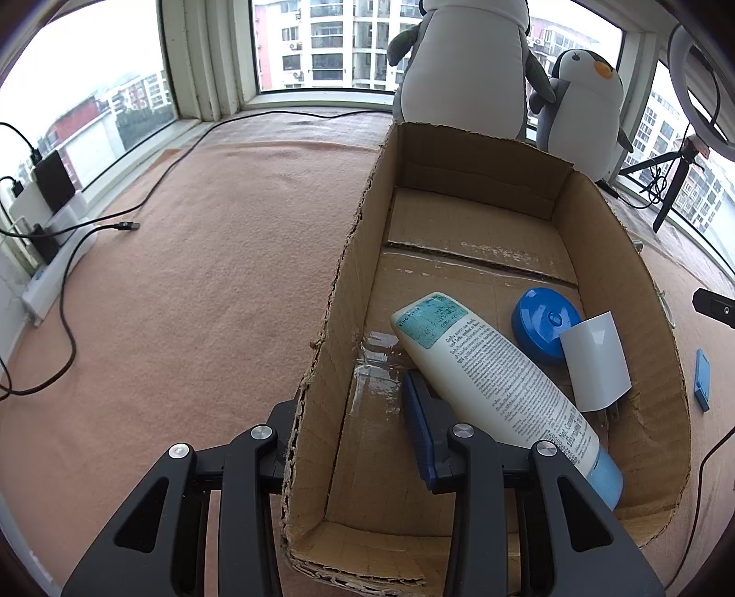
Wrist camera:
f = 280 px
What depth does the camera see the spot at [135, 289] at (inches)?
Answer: 6.5 inches.
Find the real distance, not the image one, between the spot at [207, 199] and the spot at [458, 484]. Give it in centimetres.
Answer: 28.1 centimetres.
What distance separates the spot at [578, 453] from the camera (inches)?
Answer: 3.0 inches.
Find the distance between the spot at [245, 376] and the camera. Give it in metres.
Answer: 0.134 metres.
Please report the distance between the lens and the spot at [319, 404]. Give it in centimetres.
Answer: 7.8 centimetres.
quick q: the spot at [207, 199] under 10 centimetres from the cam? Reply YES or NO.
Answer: NO.
